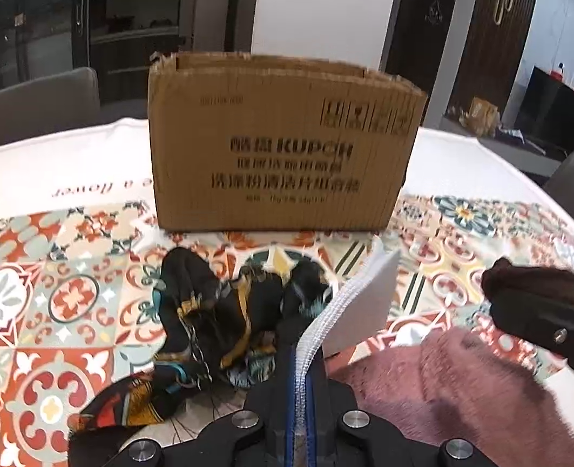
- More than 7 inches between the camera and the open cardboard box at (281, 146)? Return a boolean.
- True
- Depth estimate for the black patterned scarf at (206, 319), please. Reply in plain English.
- Somewhere near 6.0 inches.
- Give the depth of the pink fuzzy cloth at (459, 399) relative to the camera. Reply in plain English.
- 4.7 inches or so.
